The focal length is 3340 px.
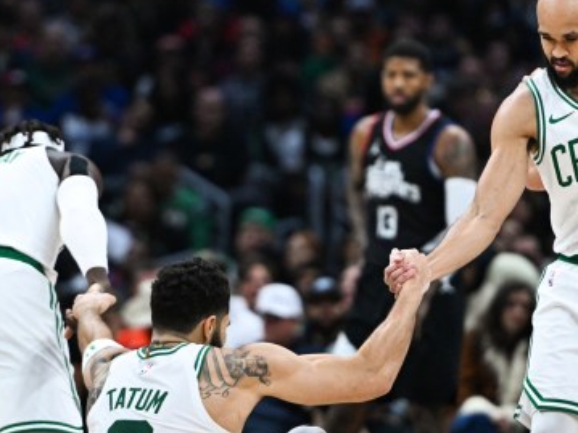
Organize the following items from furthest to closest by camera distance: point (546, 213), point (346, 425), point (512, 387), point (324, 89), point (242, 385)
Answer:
point (324, 89)
point (546, 213)
point (512, 387)
point (346, 425)
point (242, 385)

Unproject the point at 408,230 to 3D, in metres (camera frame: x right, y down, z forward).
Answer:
(0.69, 0.08, 19.44)

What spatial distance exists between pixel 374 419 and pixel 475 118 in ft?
32.3

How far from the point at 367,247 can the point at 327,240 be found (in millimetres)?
12624

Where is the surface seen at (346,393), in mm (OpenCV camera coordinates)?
(224, 683, 12886)

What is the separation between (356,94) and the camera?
1351 inches

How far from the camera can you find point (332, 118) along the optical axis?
33.1 metres

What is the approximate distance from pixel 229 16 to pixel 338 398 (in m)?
24.9

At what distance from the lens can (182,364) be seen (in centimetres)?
1262

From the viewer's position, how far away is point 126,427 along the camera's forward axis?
41.2 ft

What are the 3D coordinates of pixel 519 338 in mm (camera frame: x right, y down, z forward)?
(1557, 828, 22580)

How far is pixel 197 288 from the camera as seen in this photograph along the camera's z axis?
12.8 m

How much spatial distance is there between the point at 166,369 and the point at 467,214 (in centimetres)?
195

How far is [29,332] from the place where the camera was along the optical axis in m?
14.9

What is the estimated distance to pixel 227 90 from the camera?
113ft

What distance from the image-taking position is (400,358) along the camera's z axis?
13.0m

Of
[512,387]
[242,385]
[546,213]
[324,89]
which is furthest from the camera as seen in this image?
[324,89]

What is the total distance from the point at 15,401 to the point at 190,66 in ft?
68.4

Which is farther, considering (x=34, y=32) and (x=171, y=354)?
(x=34, y=32)

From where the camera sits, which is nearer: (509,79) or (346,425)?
(346,425)

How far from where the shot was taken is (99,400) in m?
12.8

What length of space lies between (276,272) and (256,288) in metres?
2.53
